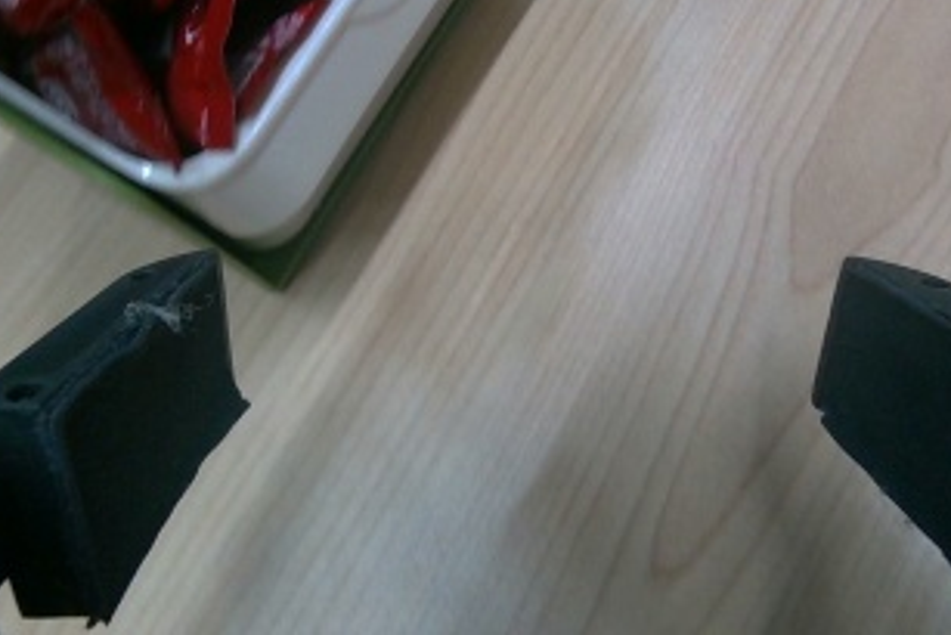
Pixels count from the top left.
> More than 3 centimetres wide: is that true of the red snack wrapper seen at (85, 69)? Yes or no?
no
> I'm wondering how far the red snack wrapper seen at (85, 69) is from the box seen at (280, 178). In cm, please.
3.5 centimetres
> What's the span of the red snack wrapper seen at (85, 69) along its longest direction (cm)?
2.2 centimetres
